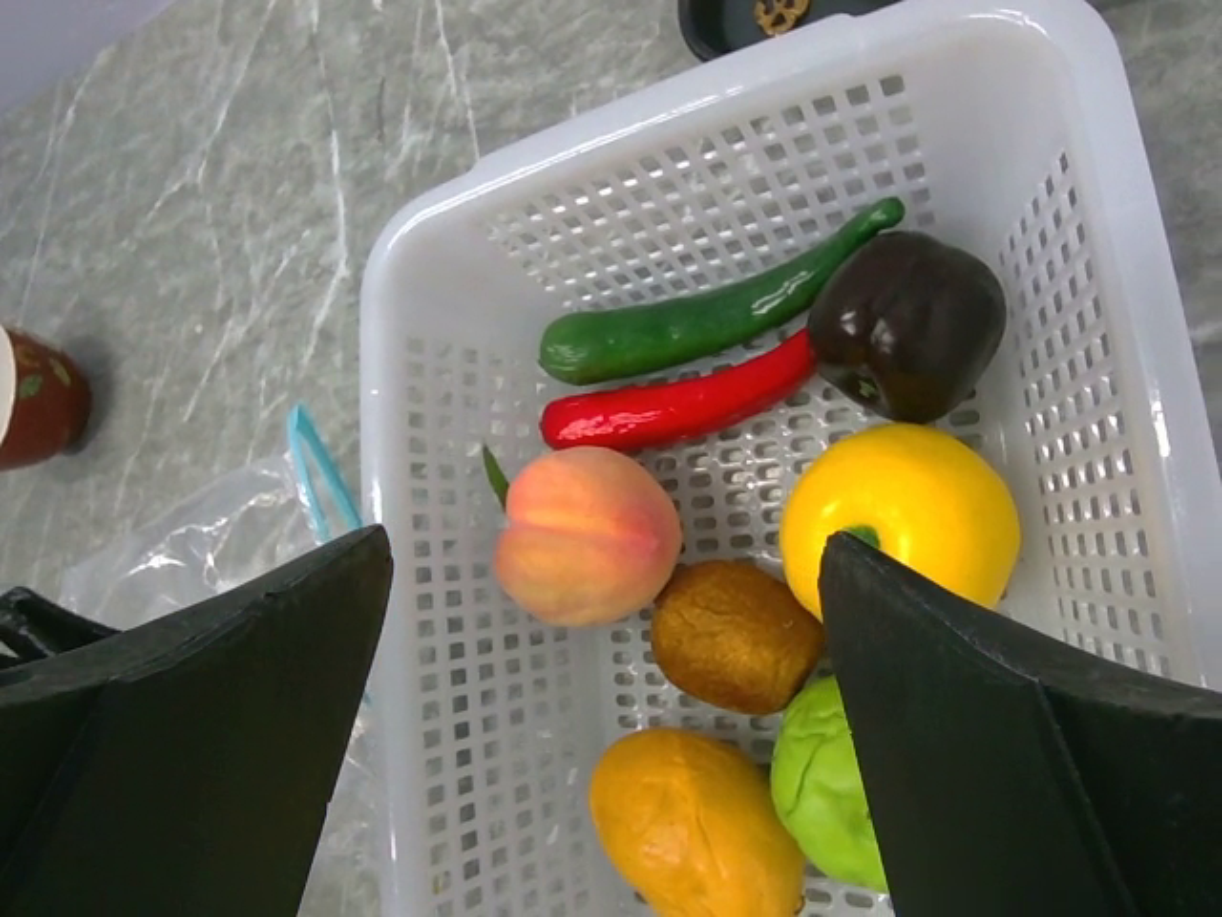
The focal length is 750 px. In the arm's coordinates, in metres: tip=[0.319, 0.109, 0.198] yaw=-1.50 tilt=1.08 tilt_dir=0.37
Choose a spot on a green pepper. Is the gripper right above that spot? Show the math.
Green pepper: at (816, 778)
Spot straight below the gripper: (788, 549)
Error right in the picture ~ 0.008 m
Error up in the picture ~ -0.072 m
Picture right, in the arm's axes = (cos(yaw), sin(yaw)) = (cos(-1.50), sin(-1.50)) = (0.071, -0.997)
Picture up, in the arm's axes = (-sin(yaw), cos(yaw)) = (0.997, 0.071)
Move = error right * picture right + error up * picture up = 0.008 * (0.071, -0.997) + (-0.072) * (0.997, 0.071) = (-0.071, -0.013) m
Target = tip + move = (0.319, 0.109) + (-0.071, -0.013) = (0.248, 0.096) m
Distance to move = sqrt((-0.071)**2 + (-0.013)**2) = 0.072 m
Lined up (within 0.02 m)? 0.072 >= 0.02, so no
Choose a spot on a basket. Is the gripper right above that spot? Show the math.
Basket: at (986, 113)
Spot straight below the gripper: (788, 549)
Error right in the picture ~ 0.070 m
Error up in the picture ~ 0.128 m
Picture right, in the arm's axes = (cos(yaw), sin(yaw)) = (cos(-1.50), sin(-1.50)) = (0.071, -0.997)
Picture up, in the arm's axes = (-sin(yaw), cos(yaw)) = (0.997, 0.071)
Move = error right * picture right + error up * picture up = 0.070 * (0.071, -0.997) + 0.128 * (0.997, 0.071) = (0.133, -0.061) m
Target = tip + move = (0.319, 0.109) + (0.133, -0.061) = (0.452, 0.048) m
Distance to move = sqrt(0.133**2 + (-0.061)**2) = 0.146 m
Lined up (within 0.02 m)? 0.146 >= 0.02, so no
